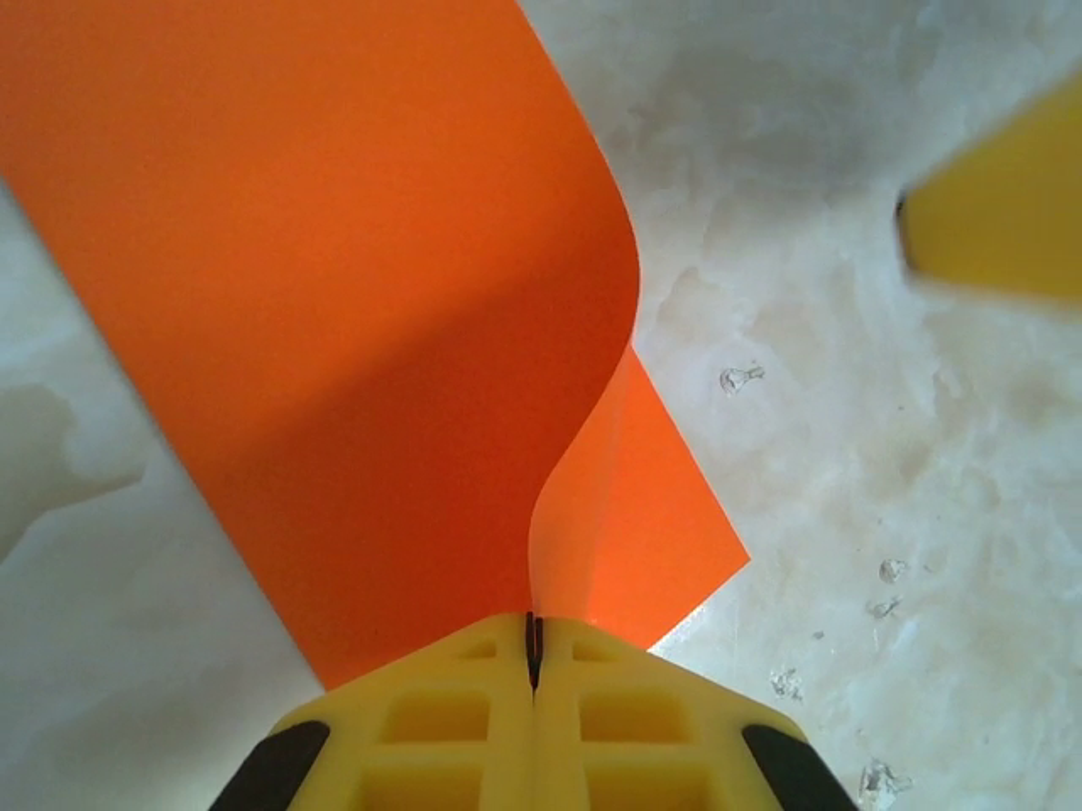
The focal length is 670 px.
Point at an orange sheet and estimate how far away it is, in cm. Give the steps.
Location: (335, 227)
Endpoints: (161, 425), (599, 152)
Apparent size = √((599 - 161)² + (425 - 152)²) = 516 px
Actual size ≈ 11.7 cm
Depth = focal length × actual size / apparent size = 670 × 11.7 / 516 = 15.2 cm
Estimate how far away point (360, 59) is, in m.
0.148
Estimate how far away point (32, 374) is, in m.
0.119
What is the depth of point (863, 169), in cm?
19.9
